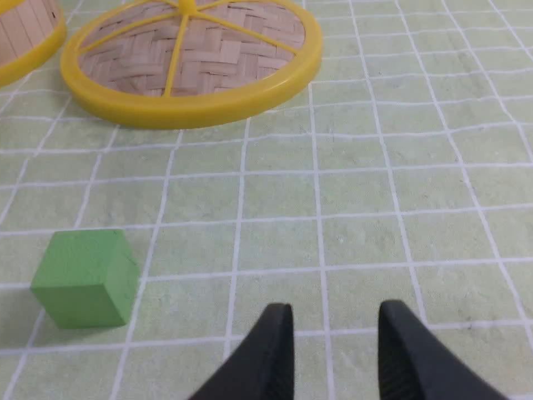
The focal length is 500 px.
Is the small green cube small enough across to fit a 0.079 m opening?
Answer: Yes
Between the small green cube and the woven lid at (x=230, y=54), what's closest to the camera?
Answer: The small green cube
